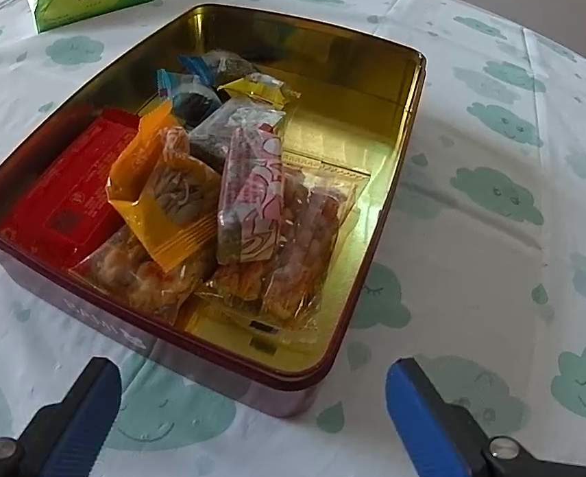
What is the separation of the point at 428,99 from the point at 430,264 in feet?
0.526

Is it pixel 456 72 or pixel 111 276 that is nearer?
pixel 111 276

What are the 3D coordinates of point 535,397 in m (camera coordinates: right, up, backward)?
(0.123, -0.077, -0.175)

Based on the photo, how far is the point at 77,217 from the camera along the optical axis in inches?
6.98

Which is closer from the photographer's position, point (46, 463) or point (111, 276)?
point (46, 463)

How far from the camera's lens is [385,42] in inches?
10.30

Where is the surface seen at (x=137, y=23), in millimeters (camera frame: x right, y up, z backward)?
(-151, 218, -364)

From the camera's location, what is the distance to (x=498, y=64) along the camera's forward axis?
1.224 ft

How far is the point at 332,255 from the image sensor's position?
20.0 cm

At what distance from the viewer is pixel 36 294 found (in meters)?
0.181

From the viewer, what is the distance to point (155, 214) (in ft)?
0.540

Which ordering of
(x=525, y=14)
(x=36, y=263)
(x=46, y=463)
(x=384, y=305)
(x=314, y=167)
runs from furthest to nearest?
1. (x=525, y=14)
2. (x=314, y=167)
3. (x=384, y=305)
4. (x=36, y=263)
5. (x=46, y=463)

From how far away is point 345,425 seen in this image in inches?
6.45

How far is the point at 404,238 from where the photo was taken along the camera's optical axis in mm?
226

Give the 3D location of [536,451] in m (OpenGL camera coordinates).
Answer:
(0.119, -0.099, -0.158)

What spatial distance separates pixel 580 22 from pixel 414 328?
1.197 m

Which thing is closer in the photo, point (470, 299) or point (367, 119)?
point (470, 299)

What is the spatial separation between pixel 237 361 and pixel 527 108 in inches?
13.58

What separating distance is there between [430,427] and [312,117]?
235mm

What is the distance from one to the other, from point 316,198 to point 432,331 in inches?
3.40

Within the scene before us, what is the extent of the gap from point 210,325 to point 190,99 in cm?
13.5

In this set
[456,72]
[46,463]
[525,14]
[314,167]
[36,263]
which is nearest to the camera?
[46,463]

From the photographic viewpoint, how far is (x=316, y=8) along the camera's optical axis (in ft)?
1.325
